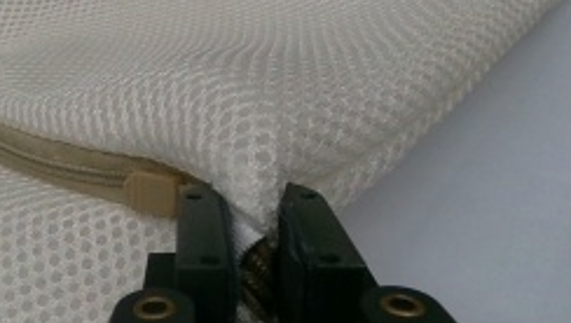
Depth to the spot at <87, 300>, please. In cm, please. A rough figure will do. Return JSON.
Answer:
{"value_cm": 11}
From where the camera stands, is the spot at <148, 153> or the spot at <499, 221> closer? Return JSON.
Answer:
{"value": "spot at <148, 153>"}
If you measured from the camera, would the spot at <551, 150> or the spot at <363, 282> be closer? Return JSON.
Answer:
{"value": "spot at <363, 282>"}
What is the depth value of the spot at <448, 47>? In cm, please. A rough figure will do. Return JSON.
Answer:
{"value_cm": 18}
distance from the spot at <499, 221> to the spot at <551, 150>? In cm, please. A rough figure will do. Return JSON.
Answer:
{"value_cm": 4}
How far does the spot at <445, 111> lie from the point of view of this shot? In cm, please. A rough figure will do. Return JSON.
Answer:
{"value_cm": 17}
